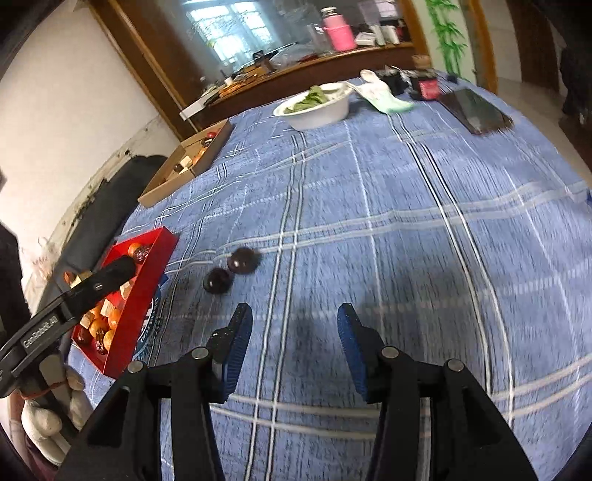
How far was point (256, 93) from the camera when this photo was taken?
2.547 ft

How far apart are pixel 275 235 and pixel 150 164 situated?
1.357 m

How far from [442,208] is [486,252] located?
58 millimetres

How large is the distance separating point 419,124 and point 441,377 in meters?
0.327

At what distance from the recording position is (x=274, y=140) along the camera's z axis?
39.8cm

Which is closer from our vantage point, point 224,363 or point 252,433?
point 224,363

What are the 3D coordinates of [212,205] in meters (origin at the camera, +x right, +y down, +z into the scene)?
(-0.128, -0.067, 0.332)

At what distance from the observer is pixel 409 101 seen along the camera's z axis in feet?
1.034

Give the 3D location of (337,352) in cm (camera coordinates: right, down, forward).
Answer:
(2.8, 6.8, 13.7)

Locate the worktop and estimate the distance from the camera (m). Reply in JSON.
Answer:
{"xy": [407, 221], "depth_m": 0.175}

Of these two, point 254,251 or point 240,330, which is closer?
point 240,330

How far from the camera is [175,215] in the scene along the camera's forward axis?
38.0cm

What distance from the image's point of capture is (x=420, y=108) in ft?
0.919

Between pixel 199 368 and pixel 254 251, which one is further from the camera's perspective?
pixel 254 251

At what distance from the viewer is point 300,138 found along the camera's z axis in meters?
0.351

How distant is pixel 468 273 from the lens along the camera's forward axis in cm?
12.6

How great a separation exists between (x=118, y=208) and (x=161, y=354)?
1221 millimetres

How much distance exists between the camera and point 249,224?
26.0 centimetres
